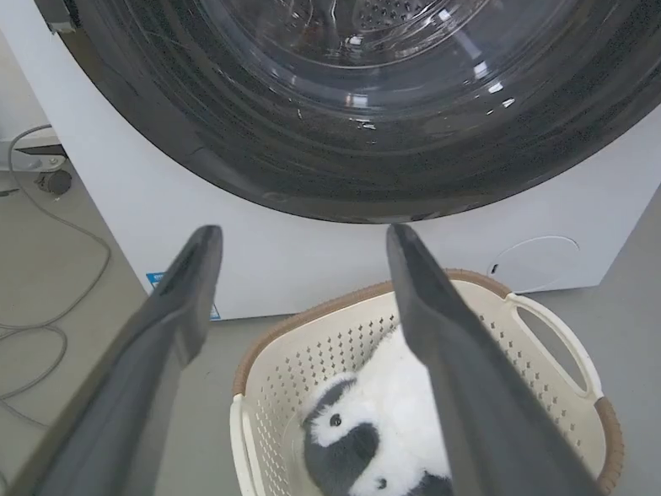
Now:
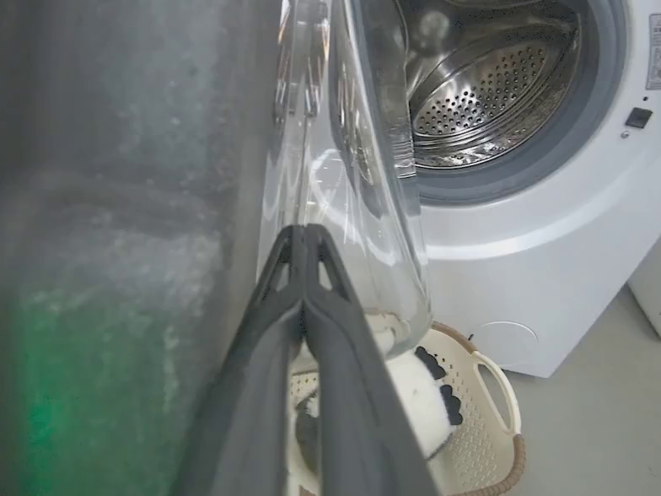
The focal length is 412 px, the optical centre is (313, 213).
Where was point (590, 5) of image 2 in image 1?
out of view
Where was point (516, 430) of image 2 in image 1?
[596, 392]
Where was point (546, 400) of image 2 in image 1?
[601, 310]
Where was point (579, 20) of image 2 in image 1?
out of view
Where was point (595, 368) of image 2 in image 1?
[645, 252]
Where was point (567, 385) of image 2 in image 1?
[620, 284]
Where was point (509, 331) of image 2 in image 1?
[541, 248]
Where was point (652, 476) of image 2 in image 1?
out of view
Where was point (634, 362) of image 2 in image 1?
out of view
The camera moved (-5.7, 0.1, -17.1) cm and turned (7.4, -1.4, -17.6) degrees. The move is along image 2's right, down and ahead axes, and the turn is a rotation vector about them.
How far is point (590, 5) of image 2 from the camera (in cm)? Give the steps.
Same point in image 1: out of view, so can't triangulate
Depth ≈ 40.6 cm
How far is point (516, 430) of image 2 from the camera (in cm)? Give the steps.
Same point in image 1: (596, 392)
Lens distortion: too large to triangulate
Depth ≈ 47.2 cm
